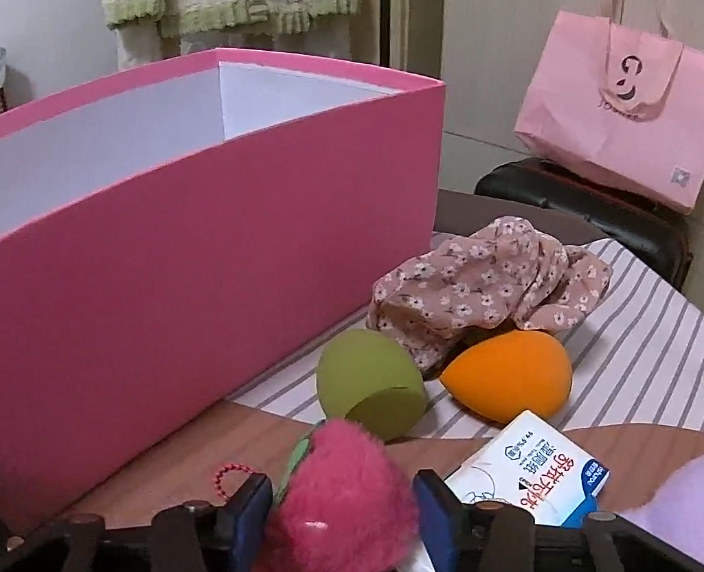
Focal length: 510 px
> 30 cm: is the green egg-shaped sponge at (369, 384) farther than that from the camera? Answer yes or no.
No
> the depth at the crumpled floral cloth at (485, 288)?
19.2 cm
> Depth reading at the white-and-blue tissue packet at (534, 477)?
15.9 cm
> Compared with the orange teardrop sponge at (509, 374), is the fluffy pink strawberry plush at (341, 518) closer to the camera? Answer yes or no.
Yes
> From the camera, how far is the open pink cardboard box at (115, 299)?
15.4 cm
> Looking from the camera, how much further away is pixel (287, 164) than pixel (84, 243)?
5.1 cm
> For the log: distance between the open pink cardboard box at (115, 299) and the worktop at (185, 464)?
7.4 cm
